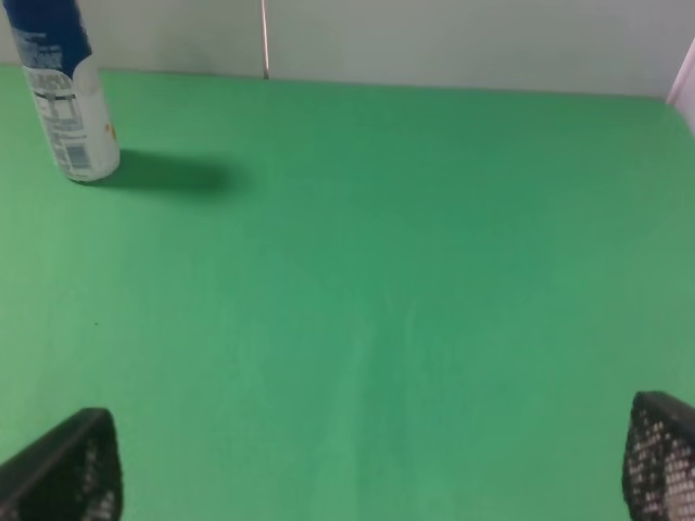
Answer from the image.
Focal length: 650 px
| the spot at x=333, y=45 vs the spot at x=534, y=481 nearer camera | the spot at x=534, y=481 |
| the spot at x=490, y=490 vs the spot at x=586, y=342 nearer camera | the spot at x=490, y=490 |
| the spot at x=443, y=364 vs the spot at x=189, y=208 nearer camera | the spot at x=443, y=364 |
